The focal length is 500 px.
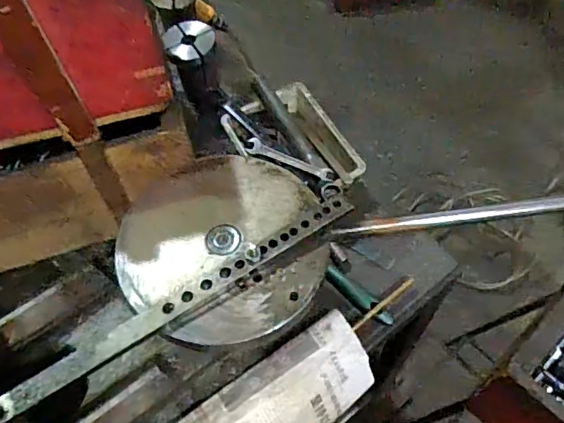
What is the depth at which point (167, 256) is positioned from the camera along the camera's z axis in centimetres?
44.5

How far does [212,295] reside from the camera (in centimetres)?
42.4

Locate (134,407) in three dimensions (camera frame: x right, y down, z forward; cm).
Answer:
(-11.8, 15.7, 40.5)

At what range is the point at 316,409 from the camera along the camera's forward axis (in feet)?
1.685

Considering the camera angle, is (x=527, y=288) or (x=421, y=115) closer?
(x=527, y=288)

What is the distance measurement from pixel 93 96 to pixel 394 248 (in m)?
0.367

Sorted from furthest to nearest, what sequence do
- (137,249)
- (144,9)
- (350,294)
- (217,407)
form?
(350,294) → (217,407) → (137,249) → (144,9)

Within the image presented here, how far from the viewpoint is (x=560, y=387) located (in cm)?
50.3

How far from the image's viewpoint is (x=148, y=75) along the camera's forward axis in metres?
0.447

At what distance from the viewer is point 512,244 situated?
139.1cm

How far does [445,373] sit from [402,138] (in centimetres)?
80.9

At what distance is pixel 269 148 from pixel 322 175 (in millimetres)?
80

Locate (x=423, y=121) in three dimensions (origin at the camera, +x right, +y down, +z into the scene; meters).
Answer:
(0.466, -0.296, 1.635)

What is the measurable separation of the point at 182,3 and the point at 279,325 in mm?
524

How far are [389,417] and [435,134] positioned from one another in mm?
915

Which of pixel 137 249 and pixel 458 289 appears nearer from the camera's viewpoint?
pixel 137 249

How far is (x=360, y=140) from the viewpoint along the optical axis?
1.685 metres

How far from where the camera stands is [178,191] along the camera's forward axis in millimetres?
555

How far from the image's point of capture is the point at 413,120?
5.386 feet

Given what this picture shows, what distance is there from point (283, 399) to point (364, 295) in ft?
0.482

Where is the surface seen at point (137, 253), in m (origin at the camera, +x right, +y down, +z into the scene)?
(-0.127, 0.037, 0.447)

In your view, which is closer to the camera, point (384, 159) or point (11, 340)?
point (11, 340)

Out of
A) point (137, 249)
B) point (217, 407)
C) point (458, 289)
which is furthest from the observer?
point (458, 289)
